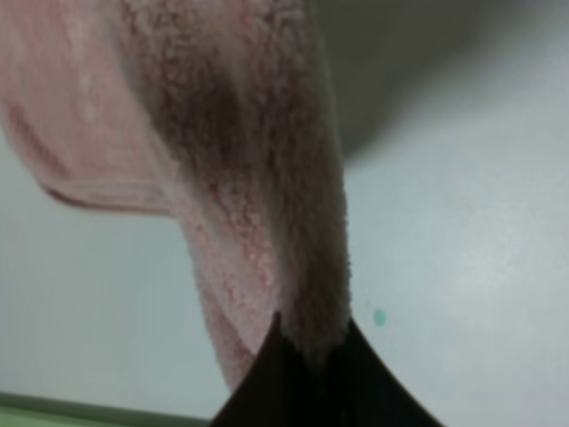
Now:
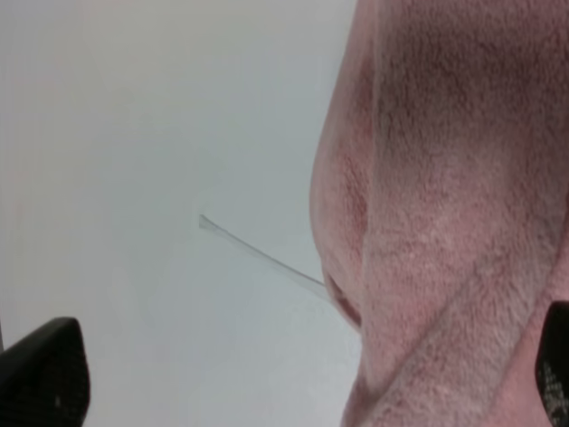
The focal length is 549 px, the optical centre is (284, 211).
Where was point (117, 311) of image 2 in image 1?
out of view
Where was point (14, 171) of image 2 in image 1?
out of view
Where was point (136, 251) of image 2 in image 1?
out of view
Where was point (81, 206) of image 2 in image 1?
out of view
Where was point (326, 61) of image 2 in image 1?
out of view
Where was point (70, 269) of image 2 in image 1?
out of view
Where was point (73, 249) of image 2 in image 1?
out of view
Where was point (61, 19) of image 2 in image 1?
out of view
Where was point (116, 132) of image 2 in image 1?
out of view
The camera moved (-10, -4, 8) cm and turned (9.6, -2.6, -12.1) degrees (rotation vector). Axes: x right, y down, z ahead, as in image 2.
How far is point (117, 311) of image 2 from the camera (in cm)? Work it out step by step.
Same point in image 1: out of view, so can't triangulate
Estimated depth ≈ 28.5 cm
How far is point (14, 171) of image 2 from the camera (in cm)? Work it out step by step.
Same point in image 1: out of view, so can't triangulate
Estimated depth ≈ 31.5 cm
